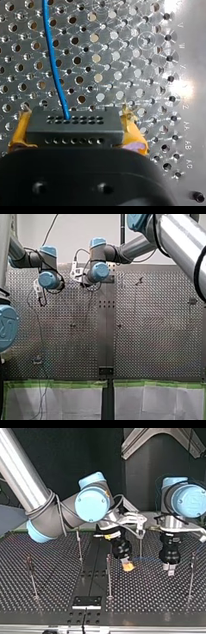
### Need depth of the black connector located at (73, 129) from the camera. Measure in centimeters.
Roughly 10.9cm from the viewpoint.

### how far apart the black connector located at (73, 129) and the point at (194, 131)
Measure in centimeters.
Around 19.6cm, point to point.

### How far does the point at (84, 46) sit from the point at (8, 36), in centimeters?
Somewhere around 7.8cm.

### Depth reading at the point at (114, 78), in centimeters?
Looks like 26.3cm.

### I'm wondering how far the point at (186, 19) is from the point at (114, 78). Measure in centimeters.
It comes to 8.8cm.

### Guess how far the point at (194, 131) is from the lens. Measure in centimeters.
About 27.3cm.

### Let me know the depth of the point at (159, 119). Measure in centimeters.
It's roughly 27.1cm from the lens.

